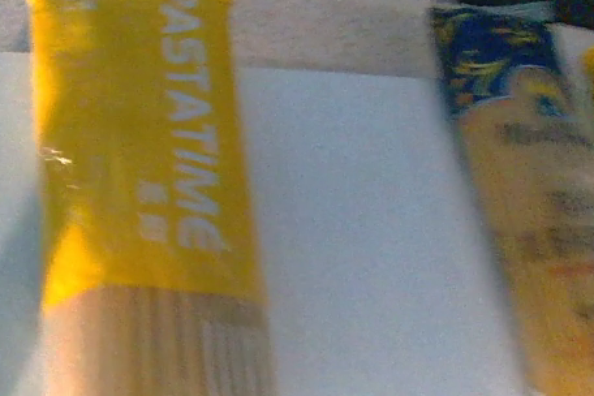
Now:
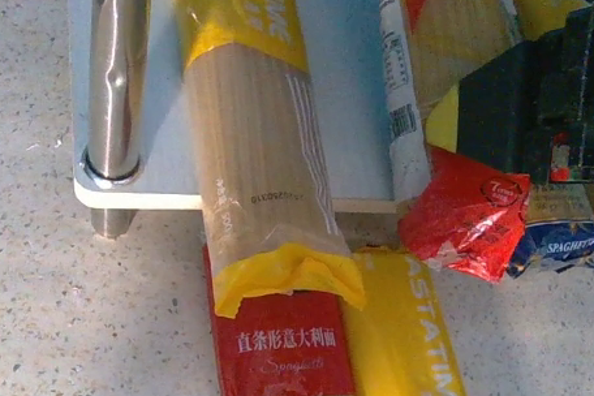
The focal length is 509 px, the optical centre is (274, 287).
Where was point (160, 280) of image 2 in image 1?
out of view
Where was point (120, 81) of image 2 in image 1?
out of view
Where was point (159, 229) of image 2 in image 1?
out of view
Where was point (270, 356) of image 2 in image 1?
out of view
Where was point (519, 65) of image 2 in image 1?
moved
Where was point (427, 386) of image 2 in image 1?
out of view
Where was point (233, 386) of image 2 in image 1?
out of view
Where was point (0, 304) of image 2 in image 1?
out of view
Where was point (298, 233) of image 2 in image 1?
out of view
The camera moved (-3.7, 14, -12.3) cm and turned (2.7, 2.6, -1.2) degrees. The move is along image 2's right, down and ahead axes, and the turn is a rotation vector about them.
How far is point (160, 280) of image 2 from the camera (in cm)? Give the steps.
Same point in image 1: out of view, so can't triangulate
Estimated depth ≈ 31.7 cm
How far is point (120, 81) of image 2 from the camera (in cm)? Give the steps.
Same point in image 1: out of view, so can't triangulate
Estimated depth ≈ 20.1 cm
